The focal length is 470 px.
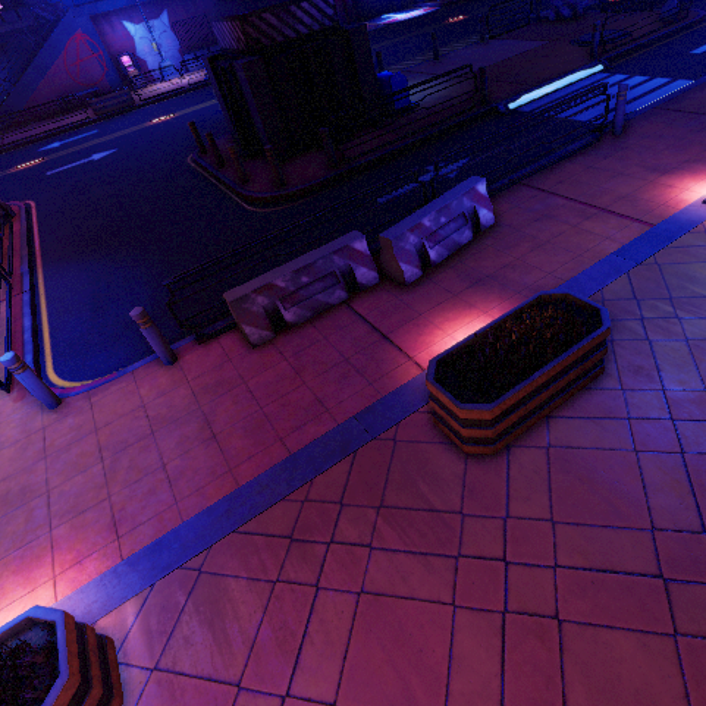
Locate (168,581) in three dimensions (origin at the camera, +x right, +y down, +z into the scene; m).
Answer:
(-1.89, 2.38, 5.08)

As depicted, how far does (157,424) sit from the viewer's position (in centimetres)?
695

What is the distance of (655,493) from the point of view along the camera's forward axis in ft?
14.4

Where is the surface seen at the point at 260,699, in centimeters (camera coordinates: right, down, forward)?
(-76, 291, 405)

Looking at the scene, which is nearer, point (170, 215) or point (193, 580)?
point (193, 580)

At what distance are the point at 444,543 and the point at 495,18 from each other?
31.0m

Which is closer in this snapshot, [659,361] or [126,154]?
[659,361]

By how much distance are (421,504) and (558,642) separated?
5.67 feet

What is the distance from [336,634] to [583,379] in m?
3.79

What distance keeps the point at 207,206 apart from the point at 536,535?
1238cm

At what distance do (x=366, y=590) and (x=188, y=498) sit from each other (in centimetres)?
254

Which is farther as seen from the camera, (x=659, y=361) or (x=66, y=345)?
(x=66, y=345)

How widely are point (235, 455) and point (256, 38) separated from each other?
1230 centimetres

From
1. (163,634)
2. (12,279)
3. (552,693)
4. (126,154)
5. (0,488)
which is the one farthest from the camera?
(126,154)

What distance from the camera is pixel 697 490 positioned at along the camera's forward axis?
4.30 m

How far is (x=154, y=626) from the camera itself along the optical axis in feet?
15.6

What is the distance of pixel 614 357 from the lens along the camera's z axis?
5.76 metres

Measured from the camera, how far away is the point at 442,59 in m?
20.3

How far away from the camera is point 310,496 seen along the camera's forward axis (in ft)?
17.7

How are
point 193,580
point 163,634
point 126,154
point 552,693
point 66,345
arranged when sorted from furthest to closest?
point 126,154 → point 66,345 → point 193,580 → point 163,634 → point 552,693

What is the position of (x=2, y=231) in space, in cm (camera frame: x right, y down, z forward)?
(-976, -342, 1408)

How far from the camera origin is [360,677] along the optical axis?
156 inches

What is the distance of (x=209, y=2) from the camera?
1260 inches
